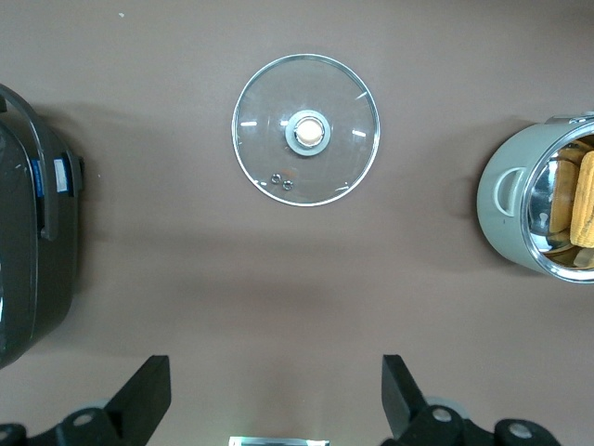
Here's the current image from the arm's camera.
What's the lid at (306, 127)'s width? I'd say 24.1 cm.
How far back from the lens is the lid at (306, 127)? Approximately 55.6 cm.
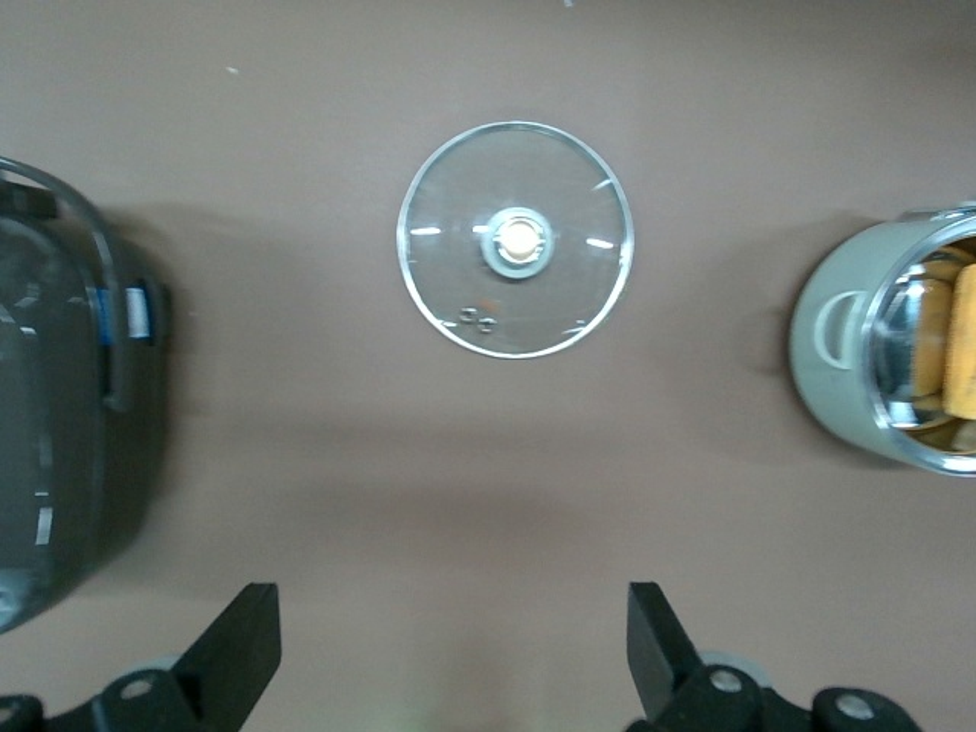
How far back from the lens is the lid at (516, 229)? Approximately 58.7 cm.
